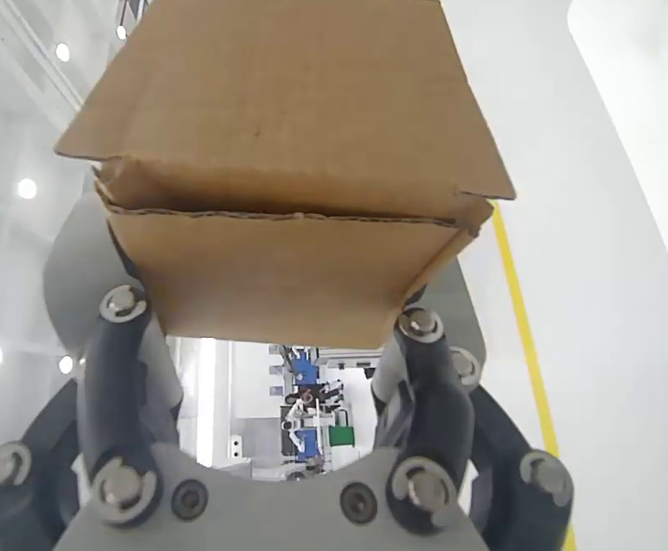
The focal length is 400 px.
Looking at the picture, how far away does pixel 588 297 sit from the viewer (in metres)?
1.613

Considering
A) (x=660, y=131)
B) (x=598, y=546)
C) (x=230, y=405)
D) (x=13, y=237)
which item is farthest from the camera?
(x=230, y=405)

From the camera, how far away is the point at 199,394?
9080 millimetres

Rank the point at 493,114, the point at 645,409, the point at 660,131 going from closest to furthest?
the point at 660,131 → the point at 645,409 → the point at 493,114

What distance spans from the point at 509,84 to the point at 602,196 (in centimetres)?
81.1

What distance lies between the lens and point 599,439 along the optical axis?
162.0 cm

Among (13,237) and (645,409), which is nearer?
(645,409)

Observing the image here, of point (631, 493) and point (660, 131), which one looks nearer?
point (660, 131)

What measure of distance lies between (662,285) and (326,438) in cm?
725.8

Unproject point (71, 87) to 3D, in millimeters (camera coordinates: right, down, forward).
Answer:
(-5702, -4047, 7427)

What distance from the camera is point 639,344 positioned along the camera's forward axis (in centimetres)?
140.4

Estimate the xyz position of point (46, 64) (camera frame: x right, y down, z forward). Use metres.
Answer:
(-6.000, -4.374, 6.949)

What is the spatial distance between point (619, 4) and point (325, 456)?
8511mm

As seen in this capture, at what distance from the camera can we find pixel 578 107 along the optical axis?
1547 mm

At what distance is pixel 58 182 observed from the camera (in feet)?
26.315

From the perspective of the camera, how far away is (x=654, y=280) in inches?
51.95

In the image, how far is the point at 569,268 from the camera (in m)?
1.701

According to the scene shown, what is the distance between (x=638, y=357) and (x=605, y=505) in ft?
1.958

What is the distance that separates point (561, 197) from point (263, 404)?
8718 mm

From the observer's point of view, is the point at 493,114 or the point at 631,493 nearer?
the point at 631,493

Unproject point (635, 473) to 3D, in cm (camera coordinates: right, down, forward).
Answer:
(98.4, 64.6, 145.5)

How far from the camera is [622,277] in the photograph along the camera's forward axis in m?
1.440

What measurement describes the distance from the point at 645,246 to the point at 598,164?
337 mm
